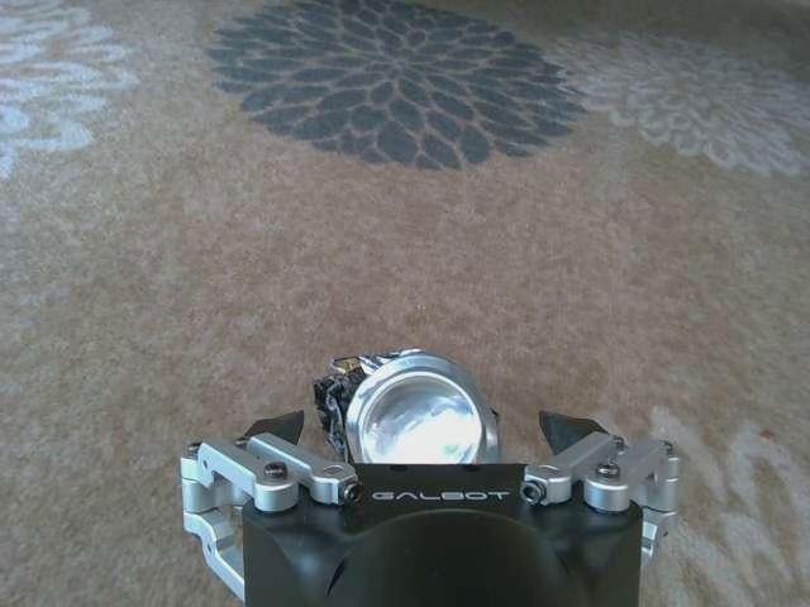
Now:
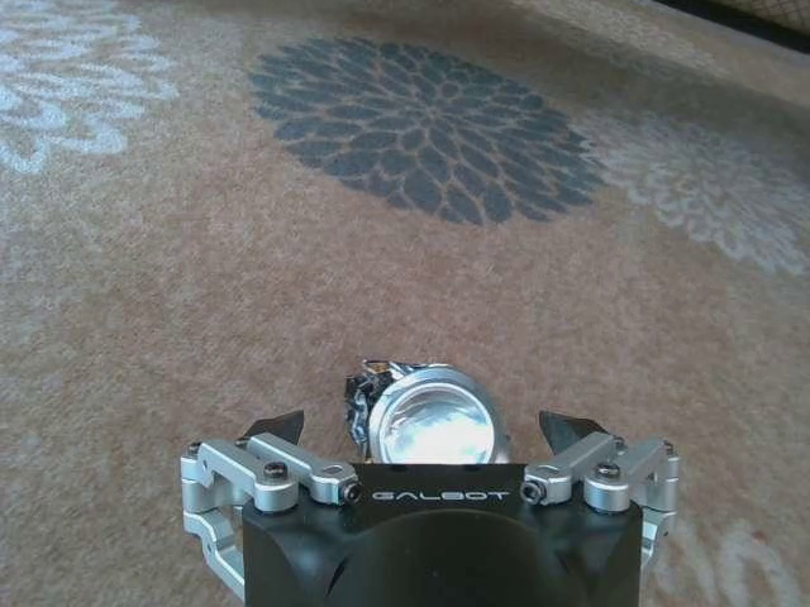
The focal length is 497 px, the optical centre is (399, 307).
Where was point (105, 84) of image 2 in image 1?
[63, 80]
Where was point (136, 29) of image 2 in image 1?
[87, 21]
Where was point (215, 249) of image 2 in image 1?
[193, 227]
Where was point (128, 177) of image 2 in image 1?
[98, 169]
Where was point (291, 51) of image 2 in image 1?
[248, 21]
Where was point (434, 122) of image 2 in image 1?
[402, 72]
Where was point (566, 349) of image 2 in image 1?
[557, 279]
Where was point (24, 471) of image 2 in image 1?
[32, 458]
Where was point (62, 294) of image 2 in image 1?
[47, 289]
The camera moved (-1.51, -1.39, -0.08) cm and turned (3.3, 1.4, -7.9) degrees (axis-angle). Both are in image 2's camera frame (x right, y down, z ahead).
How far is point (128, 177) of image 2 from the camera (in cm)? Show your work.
Match in image 1: (98, 169)
Lens distortion: small
Corrected for the turn = (98, 169) rotated by (-3.3, -1.4, 7.9) degrees = (106, 157)
Shift in x = 106 − 128 = -22 px
Pixels from centre = 106 − 399 = -293 px
Depth = (focal length × move right − pixels from centre × move ahead) / shift = (497 × (-1.51) − (-293) × (-0.08)) / (-22) = (-750.47 − 23.44) / (-22) = -773.91 / (-22) = 35.2 cm
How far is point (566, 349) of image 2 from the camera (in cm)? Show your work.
Match in image 1: (557, 279)
Lens distortion: small
Corrected for the turn = (557, 279) rotated by (-3.3, -1.4, 7.9) degrees = (544, 329)
Shift in x = 544 − 566 = -22 px
Pixels from centre = 544 − 399 = 145 px
Depth = (focal length × move right − pixels from centre × move ahead) / shift = (497 × (-1.51) − 145 × (-0.08)) / (-22) = (-750.47 − (-11.6)) / (-22) = -738.87 / (-22) = 33.6 cm
